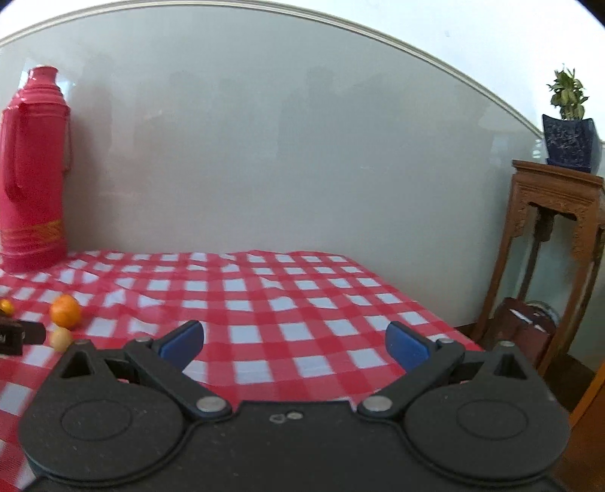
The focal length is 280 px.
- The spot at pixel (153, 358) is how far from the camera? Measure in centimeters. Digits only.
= 7.4
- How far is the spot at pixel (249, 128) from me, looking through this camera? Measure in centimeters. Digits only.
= 50.2
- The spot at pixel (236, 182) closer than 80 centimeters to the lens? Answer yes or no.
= yes
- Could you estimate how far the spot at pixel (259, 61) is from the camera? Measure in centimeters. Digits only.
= 46.2
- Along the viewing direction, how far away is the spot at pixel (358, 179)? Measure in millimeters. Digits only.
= 593
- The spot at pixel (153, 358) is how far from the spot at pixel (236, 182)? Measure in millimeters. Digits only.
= 489
